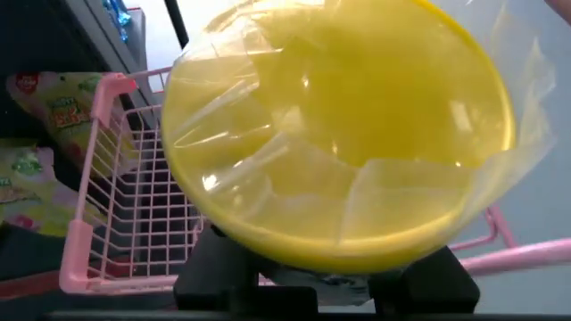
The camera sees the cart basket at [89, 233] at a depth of 334 millimeters.
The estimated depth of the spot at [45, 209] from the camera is 450 millimeters.
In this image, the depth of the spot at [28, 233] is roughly 529 millimeters.
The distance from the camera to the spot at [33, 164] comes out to 394 millimeters.
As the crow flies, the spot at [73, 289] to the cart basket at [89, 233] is 63 millimeters.
